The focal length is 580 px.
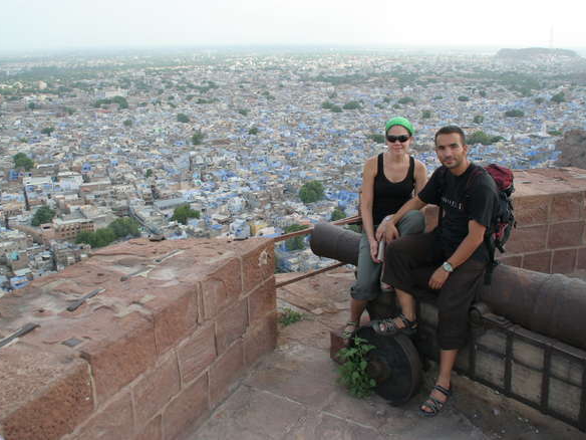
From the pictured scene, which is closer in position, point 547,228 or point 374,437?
point 374,437

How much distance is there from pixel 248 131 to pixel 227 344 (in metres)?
49.0

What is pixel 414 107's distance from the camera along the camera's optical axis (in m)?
55.2

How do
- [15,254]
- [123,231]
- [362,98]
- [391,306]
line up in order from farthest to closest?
[362,98] > [123,231] > [15,254] > [391,306]

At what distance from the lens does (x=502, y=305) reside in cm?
214

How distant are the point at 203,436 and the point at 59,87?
8259 cm

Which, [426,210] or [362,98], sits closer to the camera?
[426,210]

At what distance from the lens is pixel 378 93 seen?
67444 millimetres

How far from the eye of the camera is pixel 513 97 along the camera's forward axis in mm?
58392

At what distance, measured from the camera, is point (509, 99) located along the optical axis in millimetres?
57190

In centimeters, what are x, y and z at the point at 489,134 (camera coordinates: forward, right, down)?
(3953, 1352, -591)

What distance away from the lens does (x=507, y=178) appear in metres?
2.24

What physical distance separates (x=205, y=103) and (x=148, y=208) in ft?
136

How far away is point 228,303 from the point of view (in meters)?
2.50

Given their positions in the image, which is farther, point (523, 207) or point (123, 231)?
point (123, 231)

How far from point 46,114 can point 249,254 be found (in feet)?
215

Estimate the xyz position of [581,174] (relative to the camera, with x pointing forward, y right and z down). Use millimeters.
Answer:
(4040, 2038, -323)

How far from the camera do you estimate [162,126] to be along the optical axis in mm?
55281

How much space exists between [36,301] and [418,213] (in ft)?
5.20

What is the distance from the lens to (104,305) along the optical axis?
6.80ft

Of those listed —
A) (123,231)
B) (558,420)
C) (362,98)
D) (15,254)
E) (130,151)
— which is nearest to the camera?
(558,420)

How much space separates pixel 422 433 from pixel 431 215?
139 centimetres

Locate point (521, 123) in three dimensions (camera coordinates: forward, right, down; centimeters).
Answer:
(4470, 1781, -756)
